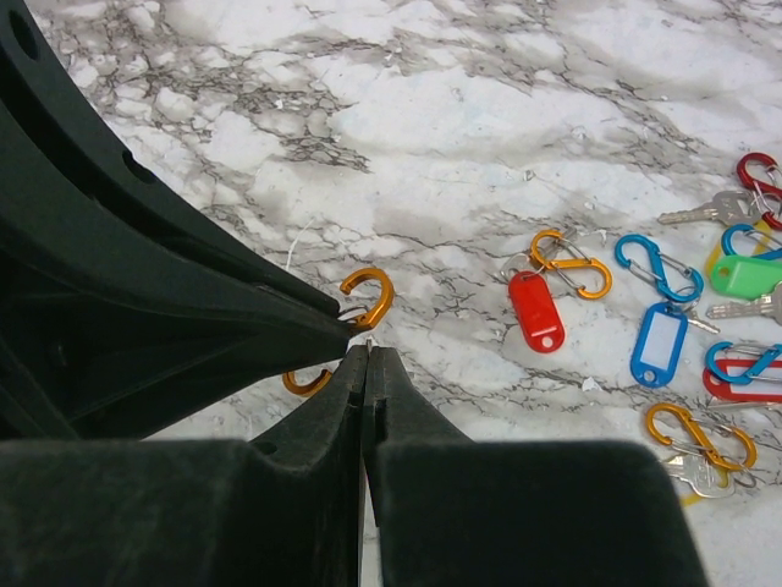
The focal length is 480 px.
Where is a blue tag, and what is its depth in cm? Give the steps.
Pixel: (664, 327)
Opposite edges: (647, 385), (670, 305)
Apparent size = sqrt((670 - 647)^2 + (385 - 305)^2) = 83 px
Real size ≈ 4.7 cm
Distance from the camera = focal length * real size / apparent size = 480 * 4.7 / 83 = 27.2 cm
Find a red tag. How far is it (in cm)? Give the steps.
Pixel: (528, 290)
Opposite edges: (520, 271), (551, 351)
Apparent size = sqrt((551 - 520)^2 + (351 - 271)^2) = 86 px
Real size ≈ 4.8 cm
Distance from the camera = focal length * real size / apparent size = 480 * 4.8 / 86 = 26.8 cm
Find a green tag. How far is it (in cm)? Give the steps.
Pixel: (745, 278)
Opposite edges: (743, 297), (749, 257)
Apparent size = sqrt((749 - 743)^2 + (297 - 257)^2) = 40 px
Real size ≈ 2.2 cm
Distance from the camera = focal length * real size / apparent size = 480 * 2.2 / 40 = 26.4 cm
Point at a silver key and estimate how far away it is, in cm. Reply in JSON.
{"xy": [723, 208], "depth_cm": 27.9}
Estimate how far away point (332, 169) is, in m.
0.323
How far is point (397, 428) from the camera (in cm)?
8.3
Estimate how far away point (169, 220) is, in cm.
11.1
